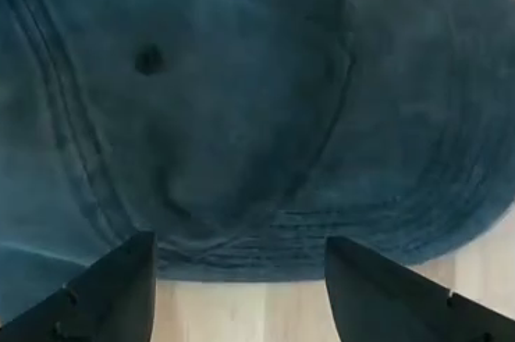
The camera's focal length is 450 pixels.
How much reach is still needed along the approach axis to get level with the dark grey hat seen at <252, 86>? 8.4 centimeters
